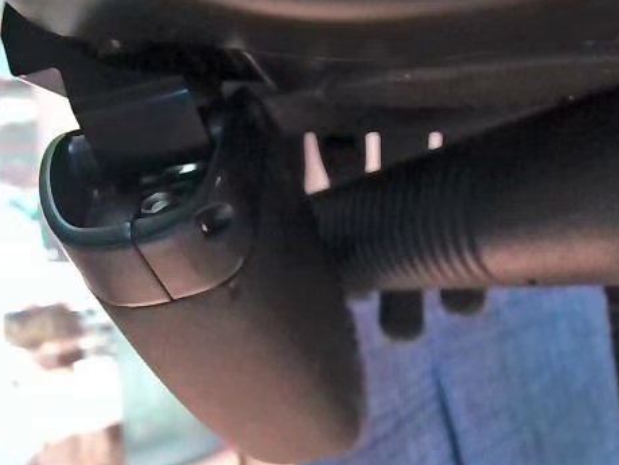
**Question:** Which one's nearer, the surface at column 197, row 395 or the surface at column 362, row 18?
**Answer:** The surface at column 362, row 18

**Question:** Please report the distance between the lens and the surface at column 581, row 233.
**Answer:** 3 inches

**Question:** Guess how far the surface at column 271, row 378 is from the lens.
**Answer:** 3 inches

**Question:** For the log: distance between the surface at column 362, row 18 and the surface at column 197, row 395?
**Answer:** 3 inches

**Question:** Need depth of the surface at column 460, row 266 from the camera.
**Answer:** 4 inches

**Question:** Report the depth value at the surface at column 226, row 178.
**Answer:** 3 inches

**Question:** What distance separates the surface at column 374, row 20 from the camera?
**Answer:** 2 inches

